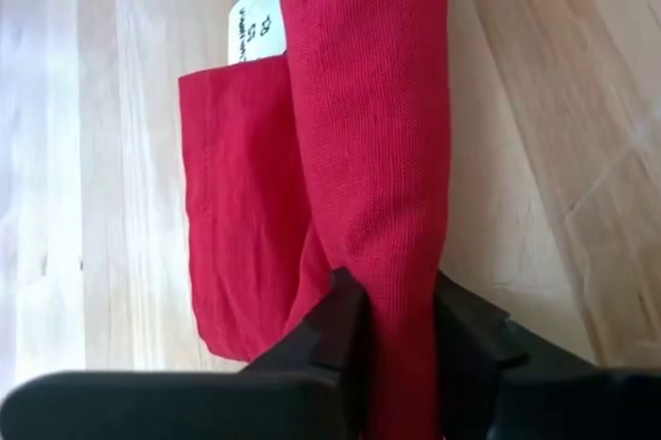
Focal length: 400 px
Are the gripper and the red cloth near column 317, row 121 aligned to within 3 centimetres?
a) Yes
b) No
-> b)
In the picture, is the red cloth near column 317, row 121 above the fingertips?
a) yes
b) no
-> a)
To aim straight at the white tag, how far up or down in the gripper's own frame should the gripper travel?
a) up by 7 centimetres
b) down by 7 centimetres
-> a)
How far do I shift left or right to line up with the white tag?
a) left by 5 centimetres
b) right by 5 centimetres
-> a)
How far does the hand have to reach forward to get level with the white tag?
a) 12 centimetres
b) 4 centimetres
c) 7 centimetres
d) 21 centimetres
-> c)
